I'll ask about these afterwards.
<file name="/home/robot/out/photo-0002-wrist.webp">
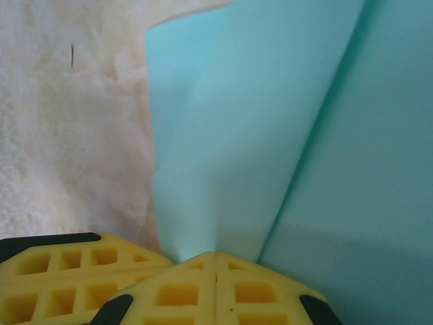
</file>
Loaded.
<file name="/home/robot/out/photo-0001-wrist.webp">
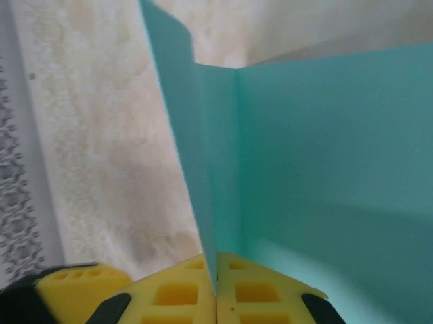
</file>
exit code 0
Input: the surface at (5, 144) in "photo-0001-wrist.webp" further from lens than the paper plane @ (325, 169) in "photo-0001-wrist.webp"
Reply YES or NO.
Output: YES.
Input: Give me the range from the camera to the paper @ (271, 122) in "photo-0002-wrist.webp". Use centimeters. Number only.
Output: 6.8
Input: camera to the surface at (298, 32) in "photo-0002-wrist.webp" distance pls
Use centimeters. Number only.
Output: 5.9
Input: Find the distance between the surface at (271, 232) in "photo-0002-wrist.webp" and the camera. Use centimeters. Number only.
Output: 7.6
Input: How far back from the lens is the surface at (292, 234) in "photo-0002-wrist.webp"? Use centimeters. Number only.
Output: 7.3
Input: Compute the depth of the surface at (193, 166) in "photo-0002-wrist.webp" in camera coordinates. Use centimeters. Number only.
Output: 8.9
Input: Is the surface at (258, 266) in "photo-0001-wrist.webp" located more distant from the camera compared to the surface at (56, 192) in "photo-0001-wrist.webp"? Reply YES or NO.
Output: NO.
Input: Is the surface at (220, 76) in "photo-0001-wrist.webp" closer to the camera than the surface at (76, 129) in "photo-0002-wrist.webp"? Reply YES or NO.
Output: YES.
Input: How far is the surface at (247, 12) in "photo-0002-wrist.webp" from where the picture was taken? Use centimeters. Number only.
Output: 6.7
